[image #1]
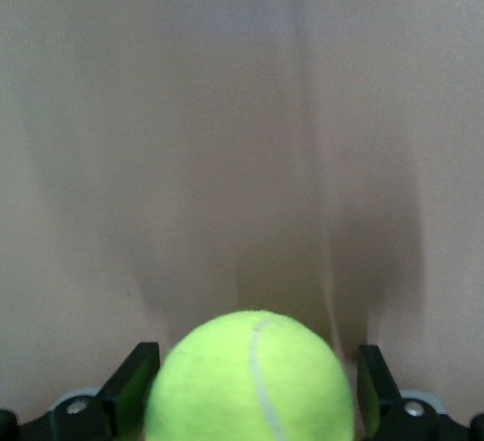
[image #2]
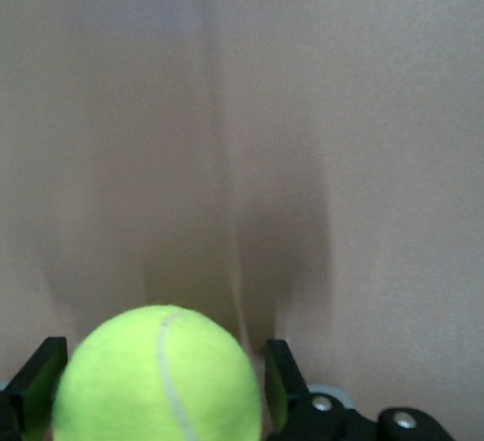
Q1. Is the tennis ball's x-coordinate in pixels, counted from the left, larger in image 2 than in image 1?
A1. no

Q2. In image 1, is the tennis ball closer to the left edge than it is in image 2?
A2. no

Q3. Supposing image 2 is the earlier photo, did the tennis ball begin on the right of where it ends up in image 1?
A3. no

